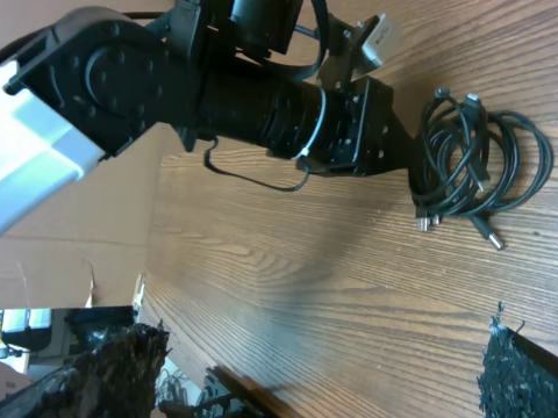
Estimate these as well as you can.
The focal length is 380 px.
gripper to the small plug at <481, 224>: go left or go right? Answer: Right
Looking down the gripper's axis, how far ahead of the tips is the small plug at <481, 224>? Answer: 216 mm
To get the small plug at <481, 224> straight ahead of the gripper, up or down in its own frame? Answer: Down
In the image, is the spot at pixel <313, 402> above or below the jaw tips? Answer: Below
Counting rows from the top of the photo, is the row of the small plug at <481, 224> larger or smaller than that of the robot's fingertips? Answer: Smaller
